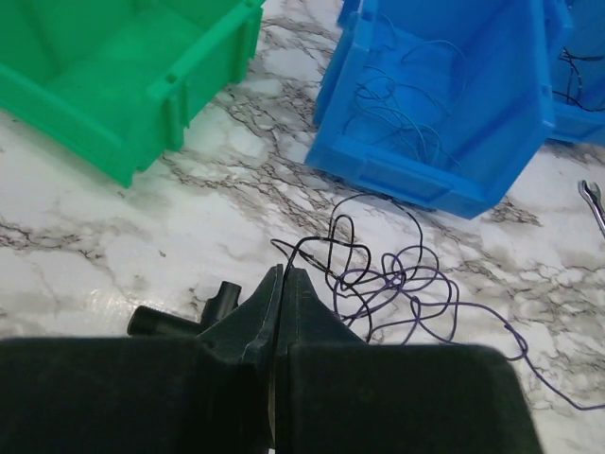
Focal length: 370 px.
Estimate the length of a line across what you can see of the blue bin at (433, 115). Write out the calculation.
Actual size ≈ 16.3 cm
Edge pixels: (325, 76), (553, 118)
Size in pixels = sqrt((553 - 325)^2 + (118 - 76)^2) = 232 px
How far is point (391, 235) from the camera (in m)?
0.317
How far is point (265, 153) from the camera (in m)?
0.311
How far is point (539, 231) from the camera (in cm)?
36.6
